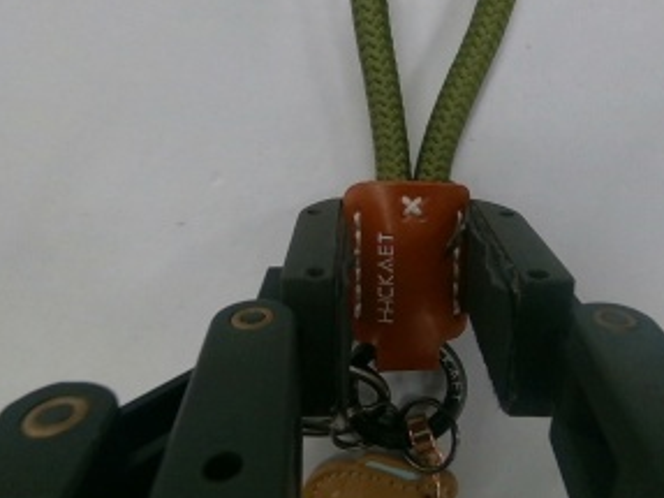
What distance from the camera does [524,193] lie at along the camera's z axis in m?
0.109

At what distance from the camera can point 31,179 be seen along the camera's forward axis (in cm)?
11.9

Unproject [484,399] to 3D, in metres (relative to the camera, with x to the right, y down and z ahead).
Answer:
(0.036, 0.035, 0.115)

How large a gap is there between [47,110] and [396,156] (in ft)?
0.263

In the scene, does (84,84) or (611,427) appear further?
(84,84)

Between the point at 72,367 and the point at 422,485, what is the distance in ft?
0.280

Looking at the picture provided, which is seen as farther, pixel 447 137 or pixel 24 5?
pixel 24 5

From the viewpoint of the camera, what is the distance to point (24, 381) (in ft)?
0.412

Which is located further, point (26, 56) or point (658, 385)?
point (26, 56)

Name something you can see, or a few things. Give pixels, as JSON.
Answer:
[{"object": "matt green braided cord", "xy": [466, 89]}]

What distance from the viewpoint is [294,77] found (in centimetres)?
11.0

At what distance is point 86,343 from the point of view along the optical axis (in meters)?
0.123

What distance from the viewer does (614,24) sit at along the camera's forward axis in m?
0.103

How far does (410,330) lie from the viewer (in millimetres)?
92

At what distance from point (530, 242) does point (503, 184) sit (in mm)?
34

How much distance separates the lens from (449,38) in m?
0.106

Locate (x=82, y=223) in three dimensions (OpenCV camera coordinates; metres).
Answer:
(-0.056, -0.006, 0.119)

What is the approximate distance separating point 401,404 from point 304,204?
0.048 meters
